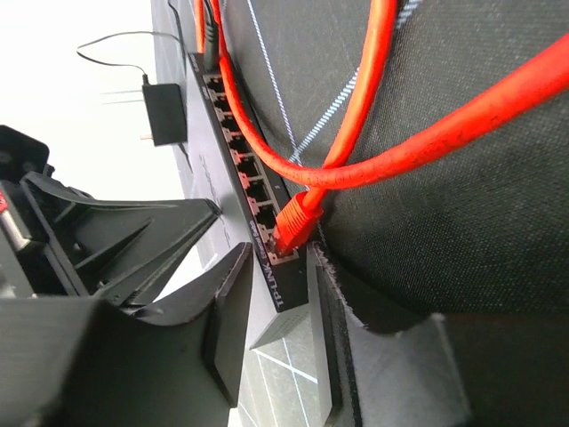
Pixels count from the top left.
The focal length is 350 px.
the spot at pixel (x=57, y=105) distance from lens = 68.7cm
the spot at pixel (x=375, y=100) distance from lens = 9.5cm
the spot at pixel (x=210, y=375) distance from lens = 7.3cm
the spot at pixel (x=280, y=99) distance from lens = 15.4cm
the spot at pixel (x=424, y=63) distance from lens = 7.7cm
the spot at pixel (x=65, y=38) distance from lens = 56.3cm
